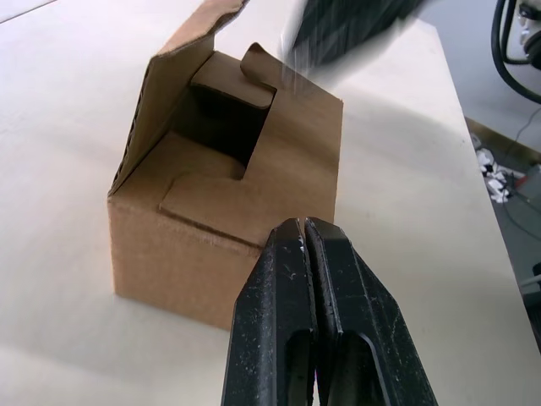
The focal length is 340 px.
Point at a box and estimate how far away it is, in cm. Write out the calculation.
Position in the image: (273, 171)
Edge pixels: (129, 133), (335, 196)
Size in pixels = √((335 − 129)² + (196 − 133)²) = 215 px
Actual size ≈ 7.1 cm
Depth = focal length × actual size / size in pixels = 340 × 7.1 / 215 = 11.2 cm
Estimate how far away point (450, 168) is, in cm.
26.9
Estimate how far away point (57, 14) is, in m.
0.239
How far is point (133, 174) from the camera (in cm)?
9.9
